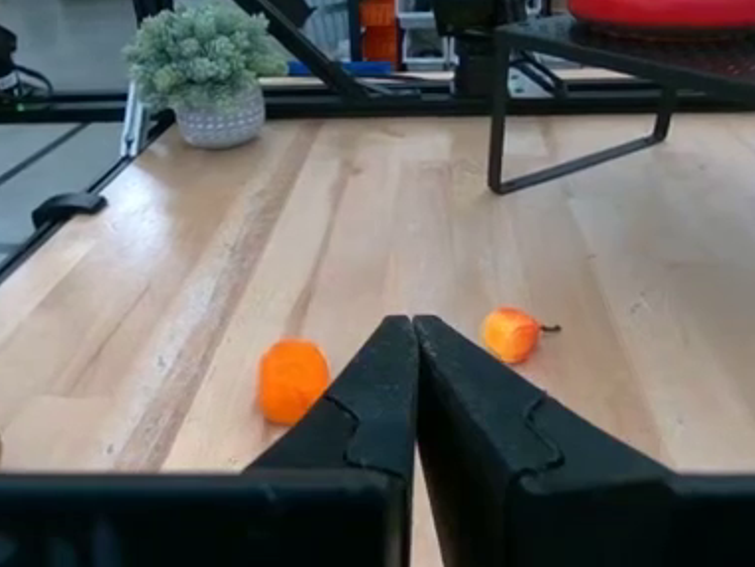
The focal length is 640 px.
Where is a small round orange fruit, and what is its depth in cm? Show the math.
Location: (512, 330)
Endpoints: (493, 310), (531, 348)
Size in pixels = sqrt((531 - 493)**2 + (348 - 310)**2) = 54 px
True size ~ 2.8 cm
Distance from the camera = focal length * true size / size in pixels = 640 * 2.8 / 54 = 33.2 cm
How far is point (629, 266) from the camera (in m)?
0.433
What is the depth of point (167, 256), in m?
0.484
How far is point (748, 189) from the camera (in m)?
0.522
